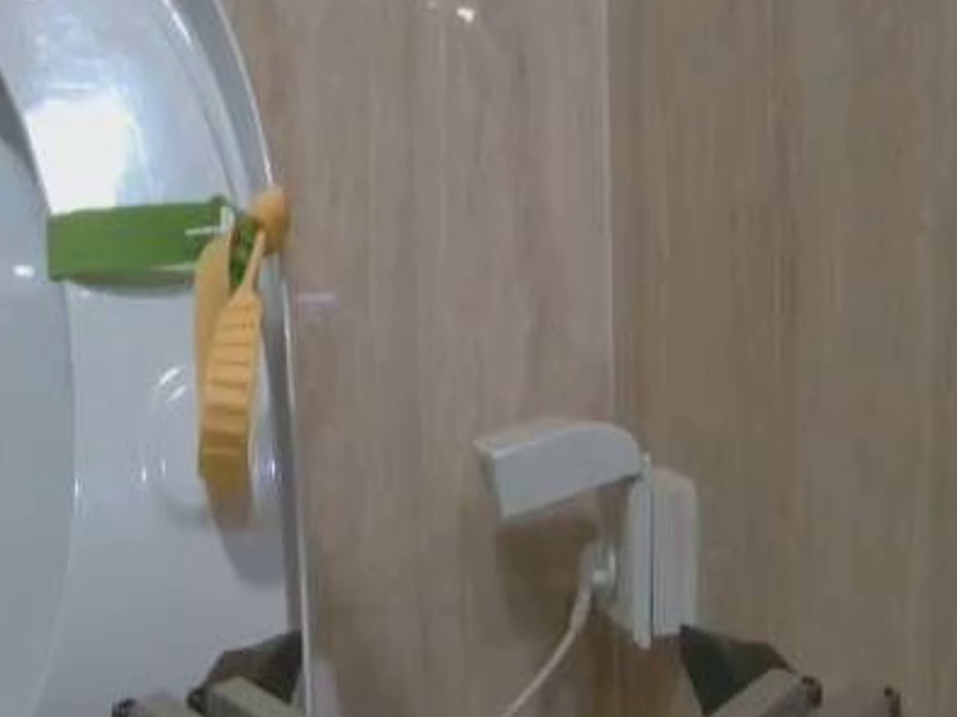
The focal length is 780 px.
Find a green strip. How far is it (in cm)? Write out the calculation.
Location: (129, 236)
Edge pixels: (49, 255), (209, 239)
Size in pixels = √((209 − 49)² + (255 − 239)²) = 161 px
Actual size ≈ 6.6 cm
Distance = focal length × actual size / size in pixels = 780 × 6.6 / 161 = 32.0 cm
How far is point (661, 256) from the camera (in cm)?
63.5
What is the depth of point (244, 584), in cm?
29.8
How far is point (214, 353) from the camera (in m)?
0.279
